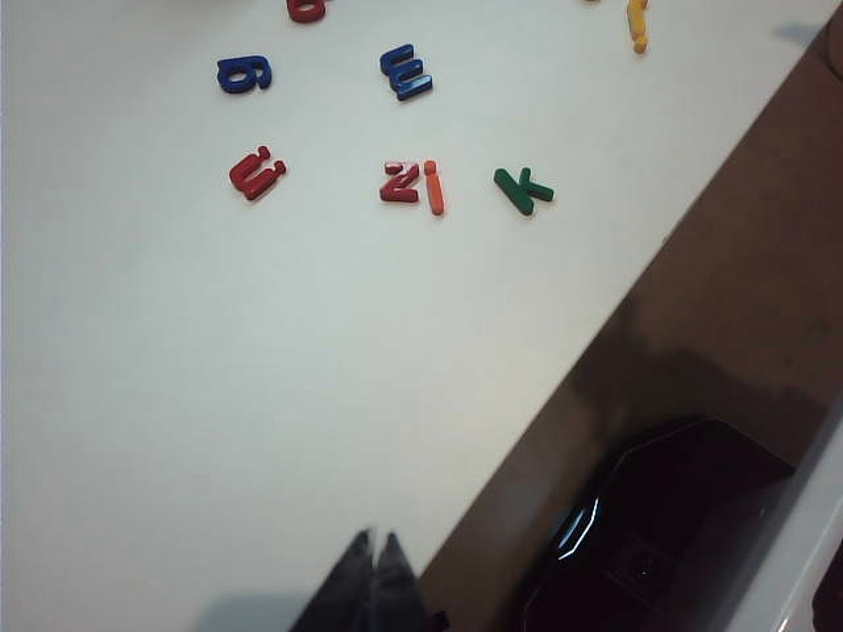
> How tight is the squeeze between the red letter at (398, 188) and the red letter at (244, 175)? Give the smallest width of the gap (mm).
57 mm
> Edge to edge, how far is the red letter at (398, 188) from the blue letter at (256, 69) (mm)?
94 mm
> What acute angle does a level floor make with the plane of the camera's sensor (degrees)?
20°
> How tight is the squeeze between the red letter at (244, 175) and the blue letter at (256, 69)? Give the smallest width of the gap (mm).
44 mm
